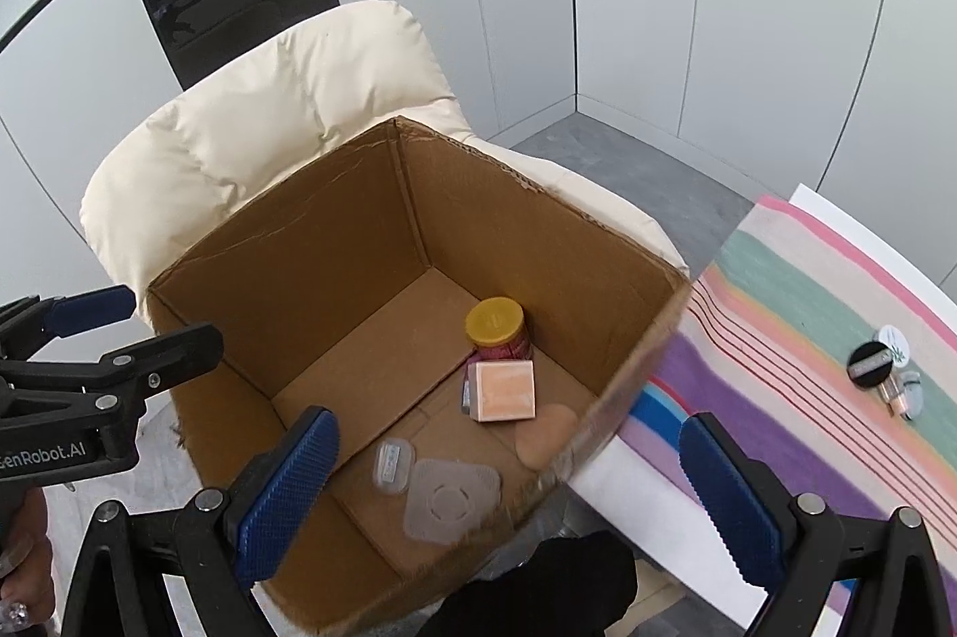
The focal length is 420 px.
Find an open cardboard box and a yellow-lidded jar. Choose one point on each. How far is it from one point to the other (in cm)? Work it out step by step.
Open cardboard box: pixel (289, 274), depth ~ 36.3 cm
Yellow-lidded jar: pixel (495, 326), depth ~ 38.9 cm
Difference across the image ~ 20.4 cm
Depth difference = 38.9 - 36.3 = 2.6 cm
Distance = sqrt(difference across the image**2 + depth difference**2) = sqrt(20.4**2 + 2.6**2) = 20.6 cm
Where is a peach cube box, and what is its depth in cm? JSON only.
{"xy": [505, 390], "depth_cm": 35.4}
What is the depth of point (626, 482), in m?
0.32
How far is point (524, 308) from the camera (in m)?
0.40
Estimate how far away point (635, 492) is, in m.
0.31
